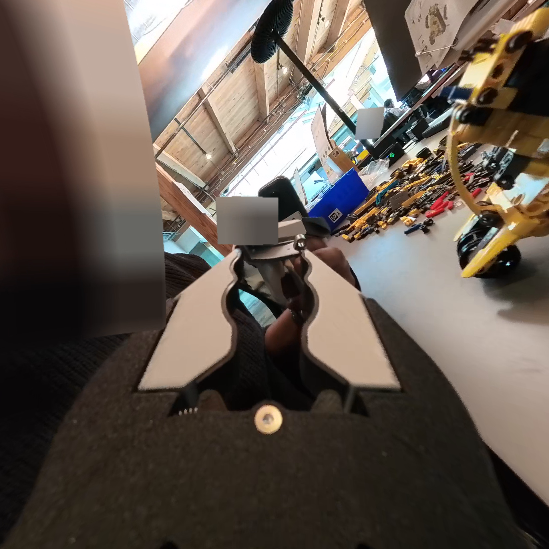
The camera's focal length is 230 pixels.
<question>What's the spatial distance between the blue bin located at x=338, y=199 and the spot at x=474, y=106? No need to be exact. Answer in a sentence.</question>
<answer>That's roughly 68 centimeters.</answer>
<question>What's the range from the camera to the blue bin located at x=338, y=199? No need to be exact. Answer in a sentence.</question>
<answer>It's roughly 76 centimeters from the lens.</answer>
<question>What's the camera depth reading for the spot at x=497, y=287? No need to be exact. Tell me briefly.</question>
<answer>About 15 centimeters.</answer>
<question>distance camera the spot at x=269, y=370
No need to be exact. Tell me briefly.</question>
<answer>28 centimeters from the camera.</answer>
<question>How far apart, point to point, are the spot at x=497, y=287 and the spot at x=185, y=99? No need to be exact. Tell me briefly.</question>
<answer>approx 293 centimeters</answer>
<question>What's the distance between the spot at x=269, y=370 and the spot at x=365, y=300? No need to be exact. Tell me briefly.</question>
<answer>Approximately 22 centimeters.</answer>
